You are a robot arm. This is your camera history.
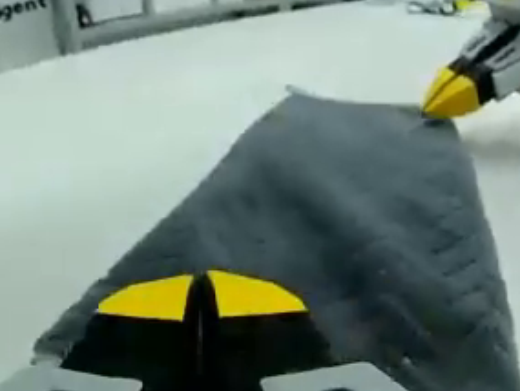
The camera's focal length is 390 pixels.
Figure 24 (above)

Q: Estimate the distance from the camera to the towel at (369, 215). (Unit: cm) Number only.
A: 21.5
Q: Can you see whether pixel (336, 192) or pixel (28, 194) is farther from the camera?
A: pixel (28, 194)
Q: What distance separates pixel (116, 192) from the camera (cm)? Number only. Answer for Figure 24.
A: 29.2
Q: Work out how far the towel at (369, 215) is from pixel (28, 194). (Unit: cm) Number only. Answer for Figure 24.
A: 26.8
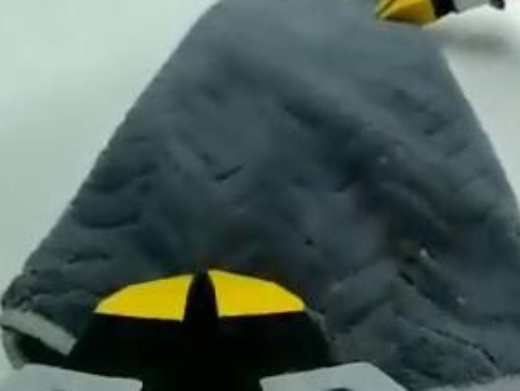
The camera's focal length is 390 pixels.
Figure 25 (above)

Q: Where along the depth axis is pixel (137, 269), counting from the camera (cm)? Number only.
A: 13.1
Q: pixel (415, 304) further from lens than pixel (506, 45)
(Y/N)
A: N
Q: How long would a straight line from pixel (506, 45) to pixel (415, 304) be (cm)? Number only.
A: 29.7
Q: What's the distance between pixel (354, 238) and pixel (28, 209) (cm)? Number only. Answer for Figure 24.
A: 24.2
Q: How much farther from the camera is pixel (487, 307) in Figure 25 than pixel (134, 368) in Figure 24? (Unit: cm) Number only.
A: 4.9
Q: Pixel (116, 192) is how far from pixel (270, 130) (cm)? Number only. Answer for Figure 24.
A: 13.3
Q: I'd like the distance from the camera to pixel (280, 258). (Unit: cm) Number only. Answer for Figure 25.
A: 13.4
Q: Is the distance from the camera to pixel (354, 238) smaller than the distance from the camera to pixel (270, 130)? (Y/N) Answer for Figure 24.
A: Y
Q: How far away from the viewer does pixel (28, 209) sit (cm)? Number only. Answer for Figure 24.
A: 27.1
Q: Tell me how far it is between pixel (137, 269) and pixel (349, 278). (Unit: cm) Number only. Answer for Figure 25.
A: 7.2
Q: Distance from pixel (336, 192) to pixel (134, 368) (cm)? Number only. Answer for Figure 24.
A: 18.0
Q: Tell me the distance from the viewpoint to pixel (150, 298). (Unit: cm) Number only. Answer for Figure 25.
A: 9.9
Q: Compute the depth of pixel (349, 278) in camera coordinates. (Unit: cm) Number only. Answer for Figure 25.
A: 12.8
